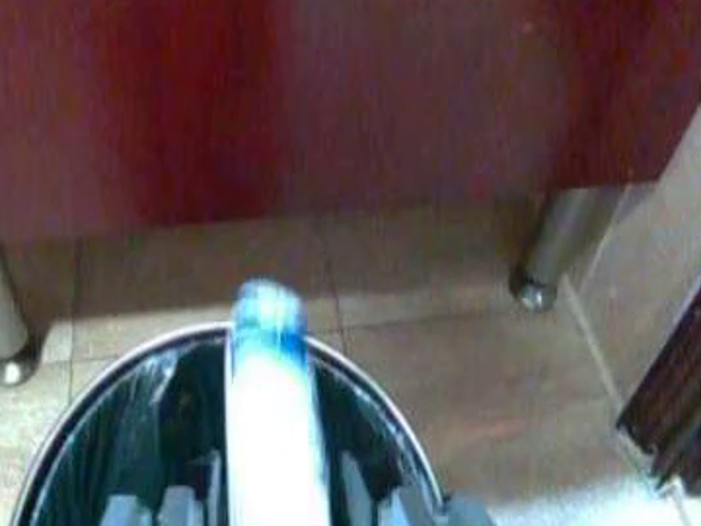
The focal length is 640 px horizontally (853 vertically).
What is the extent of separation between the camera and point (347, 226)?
81.3cm

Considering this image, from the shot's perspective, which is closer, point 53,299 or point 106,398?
point 106,398

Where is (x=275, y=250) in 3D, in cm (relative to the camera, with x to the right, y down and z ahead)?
(-9.5, -1.1, 78.0)

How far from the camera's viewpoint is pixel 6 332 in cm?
60.8

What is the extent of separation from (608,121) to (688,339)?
167 millimetres

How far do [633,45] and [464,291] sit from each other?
0.304m

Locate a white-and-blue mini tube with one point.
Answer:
(273, 421)

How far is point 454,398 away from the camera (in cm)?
70.6

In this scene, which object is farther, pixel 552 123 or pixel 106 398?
pixel 552 123

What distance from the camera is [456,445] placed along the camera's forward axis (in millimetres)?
677

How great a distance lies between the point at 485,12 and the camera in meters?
0.484

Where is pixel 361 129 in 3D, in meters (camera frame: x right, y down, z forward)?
(0.006, -0.080, 0.520)

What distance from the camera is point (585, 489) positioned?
2.204ft

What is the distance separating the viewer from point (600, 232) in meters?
0.730

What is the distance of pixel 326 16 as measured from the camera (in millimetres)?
451

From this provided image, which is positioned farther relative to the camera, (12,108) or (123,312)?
(123,312)

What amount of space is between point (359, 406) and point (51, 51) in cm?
28.2

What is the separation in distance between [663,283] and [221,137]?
0.435 metres

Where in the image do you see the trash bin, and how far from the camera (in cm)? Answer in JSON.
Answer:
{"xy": [61, 482], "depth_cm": 27.2}
